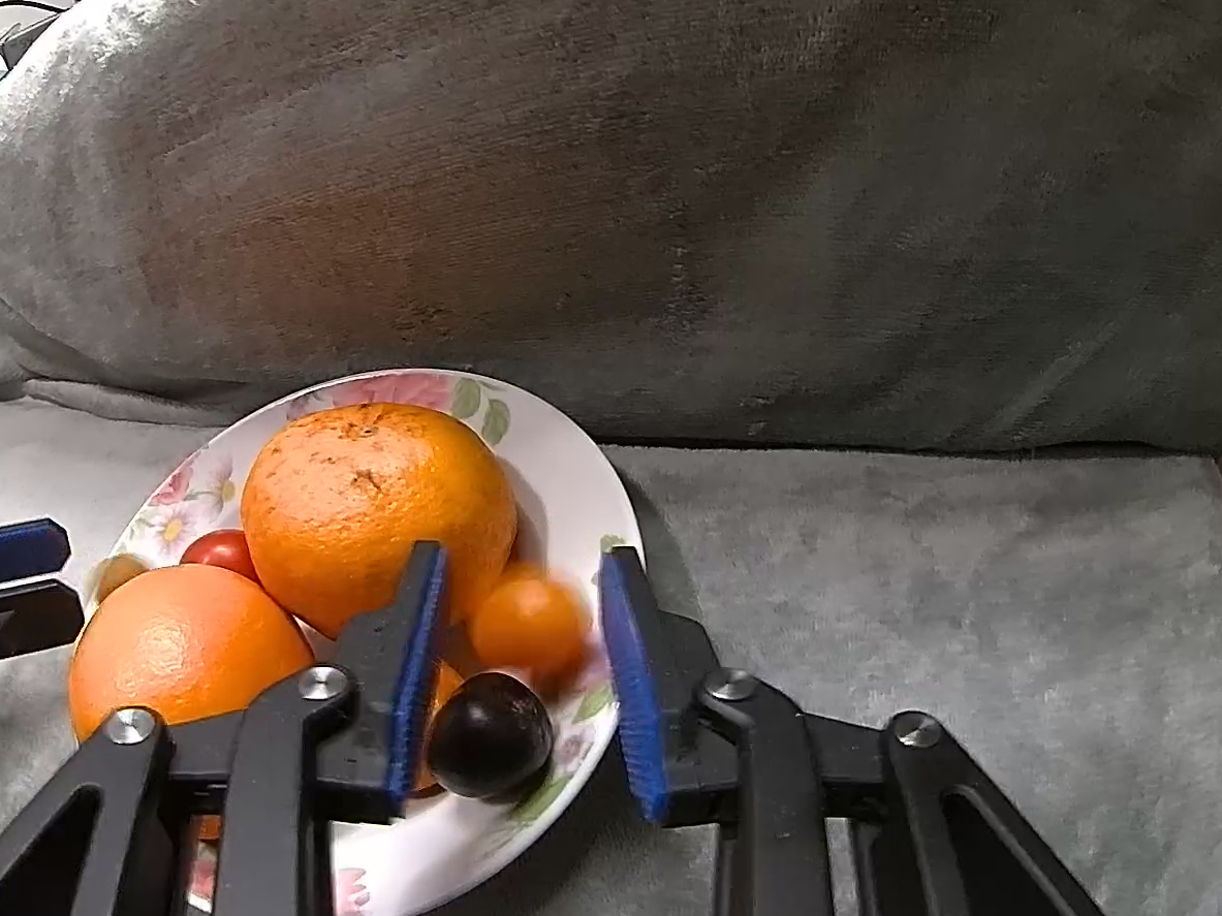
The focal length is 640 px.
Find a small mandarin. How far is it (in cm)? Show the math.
Location: (529, 618)
Edges: (479, 604), (588, 651)
Apparent size = sqrt((588 - 479)^2 + (651 - 604)^2) = 119 px
Actual size: about 2.7 cm
Depth = focal length * actual size / apparent size = 640 * 2.7 / 119 = 14.5 cm
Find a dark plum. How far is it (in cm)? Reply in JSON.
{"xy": [492, 732], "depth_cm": 10.8}
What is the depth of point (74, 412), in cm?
32.5
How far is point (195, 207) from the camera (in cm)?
18.1
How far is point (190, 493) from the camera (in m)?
0.206
